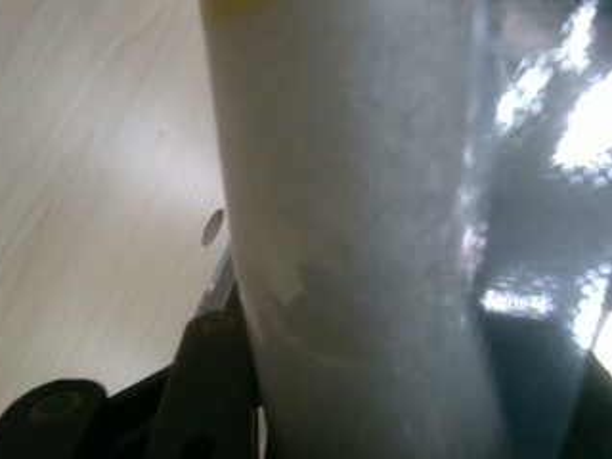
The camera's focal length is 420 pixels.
(1) At what distance from the camera does point (176, 335) appear? Tell me briefly.
Solution: Point (176, 335) has a depth from the camera of 560 mm.
(2) Camera distance of point (85, 217)? Answer in a sentence.
Solution: The distance between the camera and point (85, 217) comes out to 273 mm.
(3) Where along the depth axis is point (320, 391), counting from the camera? Tell me briefly.
Solution: Looking through the camera, point (320, 391) is about 64 mm away.
(4) Which has more distance from the camera: point (167, 257) or point (25, 360)? Answer in a sentence.
Solution: Of point (25, 360) and point (167, 257), the more remote from the camera is point (167, 257).
(5) At what distance from the camera does point (152, 207) appear? Tell me briefly.
Solution: Point (152, 207) appears at a camera distance of 353 mm.
(6) Give me the range from the camera to point (41, 115). Answer in a sentence.
Solution: The estimated depth of point (41, 115) from the camera is 208 mm.
